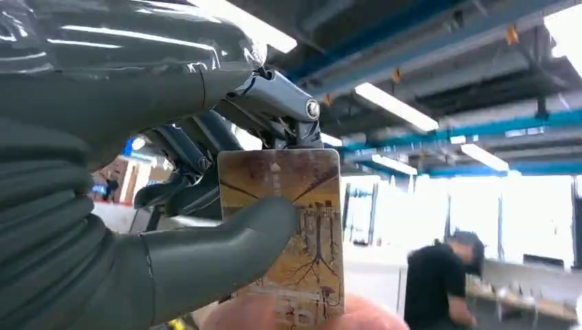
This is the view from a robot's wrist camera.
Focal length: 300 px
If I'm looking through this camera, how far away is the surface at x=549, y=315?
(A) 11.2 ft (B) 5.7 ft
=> (B) 5.7 ft
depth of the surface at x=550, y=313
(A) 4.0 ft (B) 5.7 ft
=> (B) 5.7 ft
